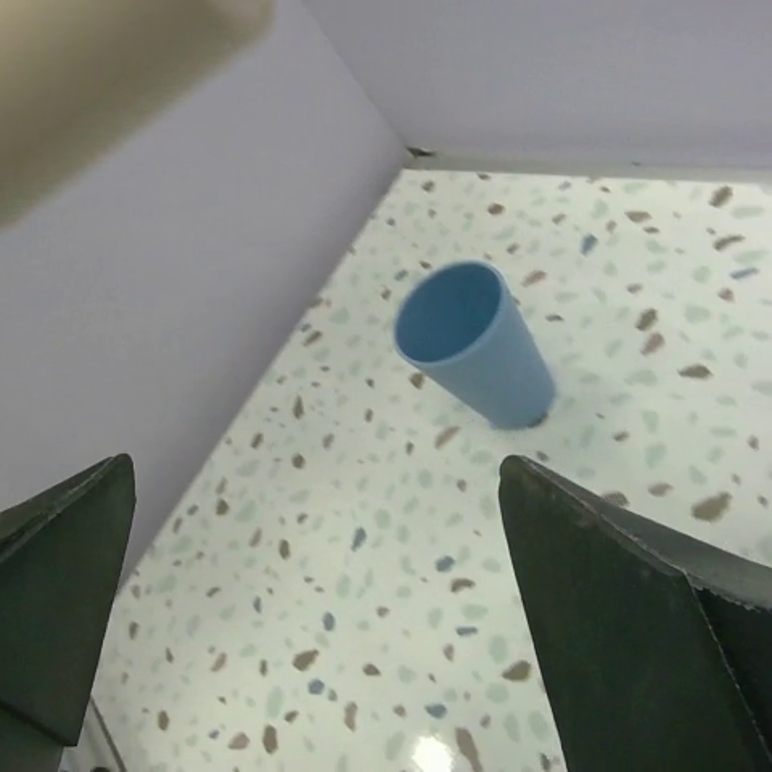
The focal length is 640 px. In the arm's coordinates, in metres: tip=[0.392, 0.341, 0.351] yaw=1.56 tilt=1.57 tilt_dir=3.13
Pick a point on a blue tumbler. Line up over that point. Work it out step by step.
Blue tumbler: at (460, 328)
Spot straight below the gripper: (669, 731)
Offset right in the image ≈ -0.043 m
Offset up in the image ≈ 0.278 m
Image right, in the arm's axes = (cos(yaw), sin(yaw)) = (cos(1.56), sin(1.56)) = (0.011, 1.000)
Image up, in the arm's axes = (-sin(yaw), cos(yaw)) = (-1.000, 0.011)
Move = offset right × image right + offset up × image up = -0.043 × (0.011, 1.000) + 0.278 × (-1.000, 0.011) = (-0.278, -0.040) m
Target = tip + move = (0.392, 0.341) + (-0.278, -0.040) = (0.114, 0.301) m
Distance to move = √((-0.278)² + (-0.040)²) = 0.281 m
Lined up to begin with (within 0.02 m)? 0.281 ≥ 0.02, so no
